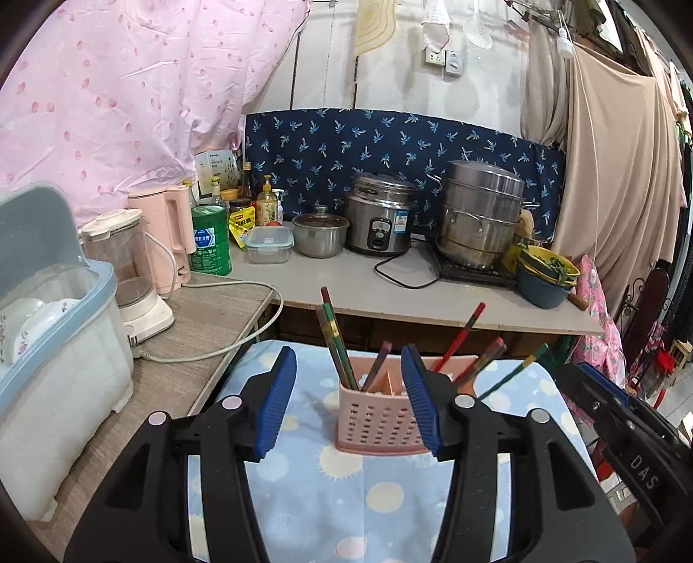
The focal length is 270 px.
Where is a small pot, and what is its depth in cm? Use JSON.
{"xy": [321, 234], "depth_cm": 81.1}
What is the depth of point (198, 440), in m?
0.061
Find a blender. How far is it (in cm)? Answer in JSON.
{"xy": [126, 269], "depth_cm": 42.6}
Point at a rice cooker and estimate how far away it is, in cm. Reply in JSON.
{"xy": [381, 219], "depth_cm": 82.5}
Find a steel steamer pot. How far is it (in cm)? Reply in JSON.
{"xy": [479, 221], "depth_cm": 69.5}
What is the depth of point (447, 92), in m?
0.912
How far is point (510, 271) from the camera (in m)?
0.814
